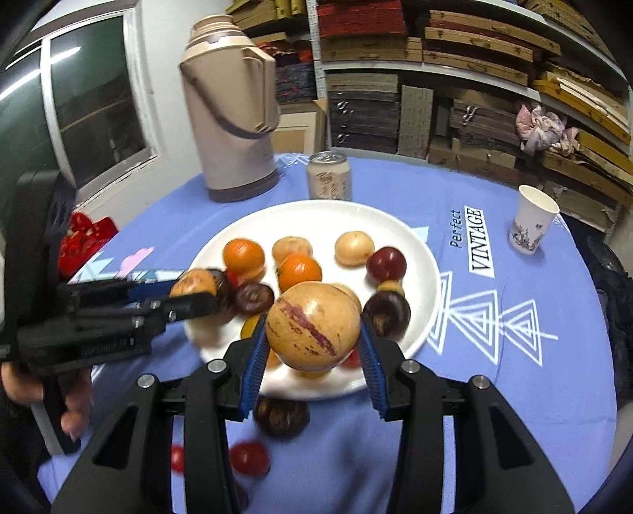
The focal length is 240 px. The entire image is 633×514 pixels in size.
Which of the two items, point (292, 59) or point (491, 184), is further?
point (292, 59)

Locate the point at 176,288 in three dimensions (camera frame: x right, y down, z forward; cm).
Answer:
(-10.8, 2.2, 16.9)

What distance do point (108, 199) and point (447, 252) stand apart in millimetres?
1439

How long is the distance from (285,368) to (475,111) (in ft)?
4.196

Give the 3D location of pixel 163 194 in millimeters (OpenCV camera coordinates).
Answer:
(-885, -386, 1202)

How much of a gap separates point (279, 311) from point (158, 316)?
78 mm

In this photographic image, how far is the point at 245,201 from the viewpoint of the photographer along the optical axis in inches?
17.35

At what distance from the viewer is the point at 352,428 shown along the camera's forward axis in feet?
0.482

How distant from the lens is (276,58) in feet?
3.856

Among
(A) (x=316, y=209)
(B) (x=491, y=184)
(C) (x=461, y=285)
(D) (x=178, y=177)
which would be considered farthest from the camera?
(D) (x=178, y=177)

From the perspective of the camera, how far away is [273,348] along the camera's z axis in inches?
4.12

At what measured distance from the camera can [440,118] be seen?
1.197 metres

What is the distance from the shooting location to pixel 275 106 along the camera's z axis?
14.68 inches

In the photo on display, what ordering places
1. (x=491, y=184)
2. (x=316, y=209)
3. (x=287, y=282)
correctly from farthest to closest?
(x=491, y=184)
(x=316, y=209)
(x=287, y=282)

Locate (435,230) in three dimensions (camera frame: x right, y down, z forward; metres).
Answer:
(0.175, -0.042, 0.313)

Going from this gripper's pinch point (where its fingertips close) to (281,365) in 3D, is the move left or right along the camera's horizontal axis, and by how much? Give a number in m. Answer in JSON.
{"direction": "left", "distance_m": 0.026}

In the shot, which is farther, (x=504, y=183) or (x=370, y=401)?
(x=504, y=183)

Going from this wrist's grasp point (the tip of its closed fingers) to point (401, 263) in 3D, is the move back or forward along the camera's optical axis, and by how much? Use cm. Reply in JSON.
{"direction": "forward", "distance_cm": 8.6}

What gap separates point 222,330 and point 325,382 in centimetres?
11.0

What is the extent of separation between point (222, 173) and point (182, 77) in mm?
211

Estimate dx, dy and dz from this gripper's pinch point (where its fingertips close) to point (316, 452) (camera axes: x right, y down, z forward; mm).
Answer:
(2, 103, 6)

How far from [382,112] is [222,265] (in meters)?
1.197

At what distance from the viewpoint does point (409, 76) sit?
884mm

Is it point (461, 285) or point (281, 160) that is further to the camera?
point (281, 160)

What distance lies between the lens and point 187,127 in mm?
1167

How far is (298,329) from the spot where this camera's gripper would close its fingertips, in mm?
35

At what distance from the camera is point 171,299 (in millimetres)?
137
